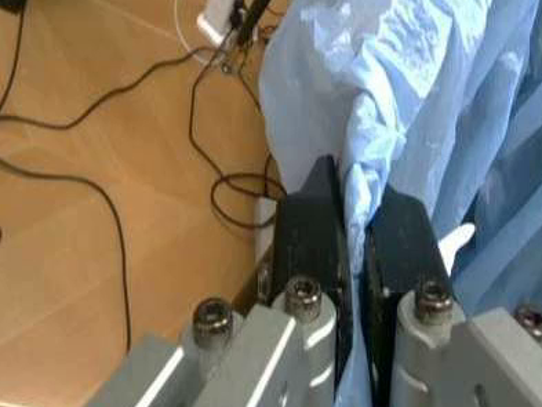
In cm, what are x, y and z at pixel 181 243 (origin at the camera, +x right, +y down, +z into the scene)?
(-19.9, 6.7, 102.9)

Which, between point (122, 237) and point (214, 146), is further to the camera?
point (214, 146)

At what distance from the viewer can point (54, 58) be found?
1090 millimetres

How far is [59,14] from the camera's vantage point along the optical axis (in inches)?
45.08

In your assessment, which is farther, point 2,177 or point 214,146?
point 214,146

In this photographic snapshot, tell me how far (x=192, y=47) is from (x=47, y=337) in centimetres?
69.7

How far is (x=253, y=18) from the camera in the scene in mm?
1153

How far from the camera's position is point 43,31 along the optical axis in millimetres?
1108

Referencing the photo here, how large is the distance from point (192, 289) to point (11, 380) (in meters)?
0.345

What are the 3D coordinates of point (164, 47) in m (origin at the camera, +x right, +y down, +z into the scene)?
(-0.288, -0.322, 1.239)

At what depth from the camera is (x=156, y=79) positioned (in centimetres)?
118.5

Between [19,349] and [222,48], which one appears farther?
[222,48]

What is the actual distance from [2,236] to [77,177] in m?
0.168

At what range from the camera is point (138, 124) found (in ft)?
3.636

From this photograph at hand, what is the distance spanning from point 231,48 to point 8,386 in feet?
2.647

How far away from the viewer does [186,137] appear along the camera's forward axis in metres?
1.148

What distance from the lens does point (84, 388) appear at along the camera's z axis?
32.99 inches

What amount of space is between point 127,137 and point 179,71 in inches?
9.09

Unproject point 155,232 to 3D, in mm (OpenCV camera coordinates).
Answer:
(-253, 47, 1013)

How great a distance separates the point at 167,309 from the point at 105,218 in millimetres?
200

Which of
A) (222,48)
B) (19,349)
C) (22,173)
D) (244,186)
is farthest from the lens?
(222,48)

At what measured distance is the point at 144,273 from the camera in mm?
968

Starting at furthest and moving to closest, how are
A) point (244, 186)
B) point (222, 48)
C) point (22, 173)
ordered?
point (222, 48) > point (244, 186) > point (22, 173)
